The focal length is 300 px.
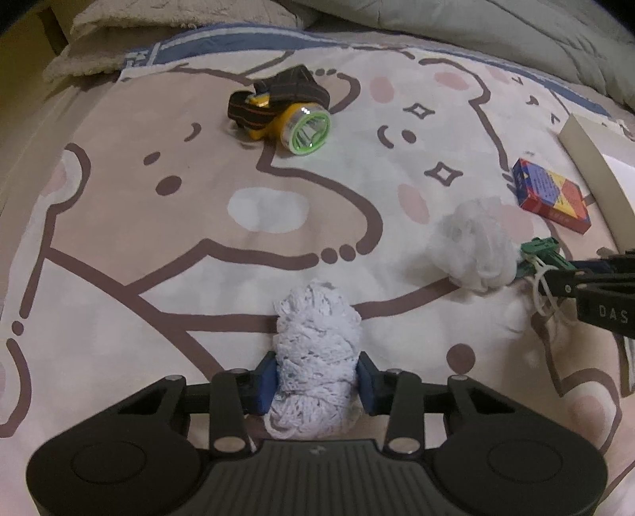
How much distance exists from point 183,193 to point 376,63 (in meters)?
0.294

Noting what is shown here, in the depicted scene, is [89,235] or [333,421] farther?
[89,235]

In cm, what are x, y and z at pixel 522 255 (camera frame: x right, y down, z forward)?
(14.7, -2.5, 17.4)

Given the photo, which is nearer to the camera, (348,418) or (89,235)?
(348,418)

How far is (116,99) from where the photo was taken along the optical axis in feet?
0.863

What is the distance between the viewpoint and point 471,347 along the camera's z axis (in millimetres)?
176

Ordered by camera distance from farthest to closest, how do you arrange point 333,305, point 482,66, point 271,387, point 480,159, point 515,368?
point 482,66 > point 480,159 > point 515,368 > point 333,305 > point 271,387

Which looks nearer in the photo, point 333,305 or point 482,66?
point 333,305

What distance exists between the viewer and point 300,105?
0.747 feet

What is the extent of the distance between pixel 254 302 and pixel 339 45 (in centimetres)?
39.0

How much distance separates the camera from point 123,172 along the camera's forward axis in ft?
0.746

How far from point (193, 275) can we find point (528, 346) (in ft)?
0.802

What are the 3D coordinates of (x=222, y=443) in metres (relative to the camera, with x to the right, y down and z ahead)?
(-0.023, 0.037, 0.062)

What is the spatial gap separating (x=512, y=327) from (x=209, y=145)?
1.009ft

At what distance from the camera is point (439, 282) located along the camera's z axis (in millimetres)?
196

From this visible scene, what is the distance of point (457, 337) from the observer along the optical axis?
0.180 m

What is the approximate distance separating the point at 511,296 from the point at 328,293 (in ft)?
0.473

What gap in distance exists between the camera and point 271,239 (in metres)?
0.211

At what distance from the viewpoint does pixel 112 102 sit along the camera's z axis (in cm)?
25.8

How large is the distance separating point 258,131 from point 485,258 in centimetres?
22.0

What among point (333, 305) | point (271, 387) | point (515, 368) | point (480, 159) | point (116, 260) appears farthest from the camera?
point (480, 159)

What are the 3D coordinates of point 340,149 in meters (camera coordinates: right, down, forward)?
(0.023, -0.131, 0.255)

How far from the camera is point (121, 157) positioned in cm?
23.4
